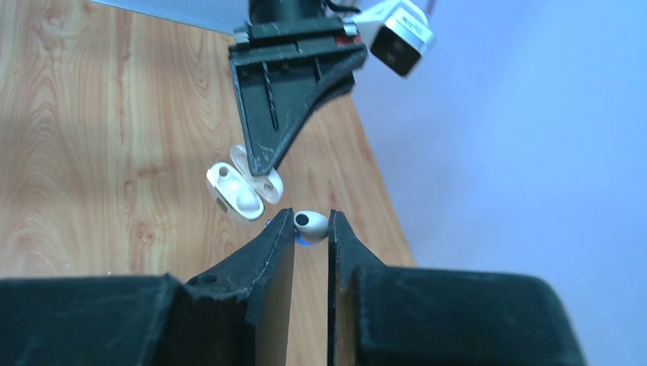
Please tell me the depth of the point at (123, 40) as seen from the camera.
I'd estimate 524 mm.
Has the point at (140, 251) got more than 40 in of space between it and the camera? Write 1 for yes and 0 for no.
0
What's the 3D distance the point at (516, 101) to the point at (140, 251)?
524 mm
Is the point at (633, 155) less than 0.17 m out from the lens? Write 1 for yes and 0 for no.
0
